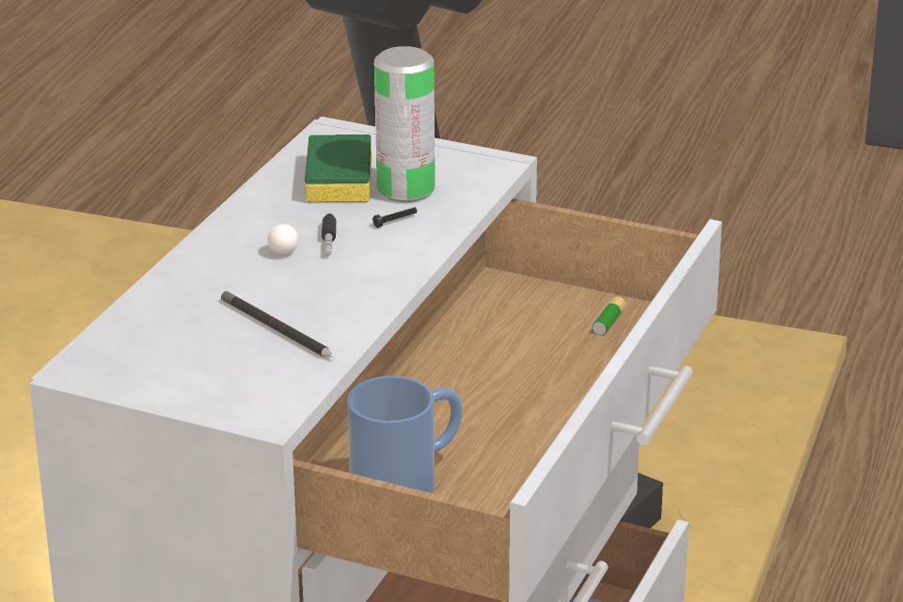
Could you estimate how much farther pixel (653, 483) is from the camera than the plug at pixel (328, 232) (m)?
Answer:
0.41
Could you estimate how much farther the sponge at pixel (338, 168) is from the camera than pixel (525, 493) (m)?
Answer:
0.37
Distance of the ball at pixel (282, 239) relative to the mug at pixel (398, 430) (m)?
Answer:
0.25
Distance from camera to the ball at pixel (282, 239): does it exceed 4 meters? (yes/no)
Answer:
No.
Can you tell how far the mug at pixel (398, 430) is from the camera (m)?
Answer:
1.85
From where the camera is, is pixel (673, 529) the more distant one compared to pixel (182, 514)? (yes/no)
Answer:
Yes.
